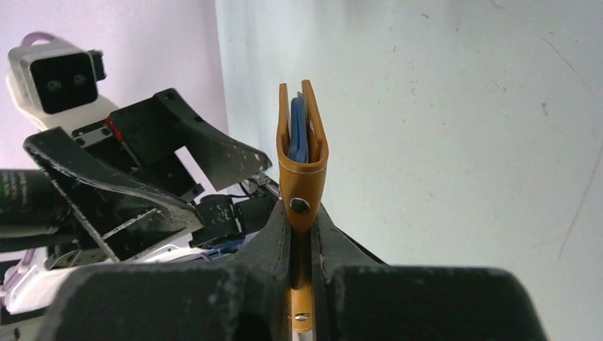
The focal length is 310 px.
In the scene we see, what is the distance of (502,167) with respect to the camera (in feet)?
0.68

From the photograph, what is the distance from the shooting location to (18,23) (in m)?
0.55

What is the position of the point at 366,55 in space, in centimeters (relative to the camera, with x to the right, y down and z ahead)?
(6.1, -11.3, 29.7)

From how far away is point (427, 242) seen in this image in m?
0.28

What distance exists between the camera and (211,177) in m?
0.27

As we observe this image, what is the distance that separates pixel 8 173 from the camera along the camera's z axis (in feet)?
0.78

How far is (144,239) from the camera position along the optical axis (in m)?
0.20

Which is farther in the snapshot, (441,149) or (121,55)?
(121,55)

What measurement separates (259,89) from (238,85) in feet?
0.36

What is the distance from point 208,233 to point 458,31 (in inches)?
16.83

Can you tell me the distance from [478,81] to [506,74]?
0.060ft

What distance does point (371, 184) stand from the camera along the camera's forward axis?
33.0cm

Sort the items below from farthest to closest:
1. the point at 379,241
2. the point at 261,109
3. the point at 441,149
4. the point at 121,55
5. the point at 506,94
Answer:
the point at 121,55, the point at 261,109, the point at 379,241, the point at 441,149, the point at 506,94

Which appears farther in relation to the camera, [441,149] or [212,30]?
[212,30]

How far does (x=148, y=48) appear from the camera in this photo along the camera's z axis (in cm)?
65.7

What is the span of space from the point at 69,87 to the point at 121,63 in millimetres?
489

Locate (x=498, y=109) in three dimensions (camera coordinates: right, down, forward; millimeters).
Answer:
(129, -42, 202)

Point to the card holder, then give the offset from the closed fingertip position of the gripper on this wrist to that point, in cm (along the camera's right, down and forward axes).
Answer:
(302,153), offset (0.0, -2.3, -4.7)
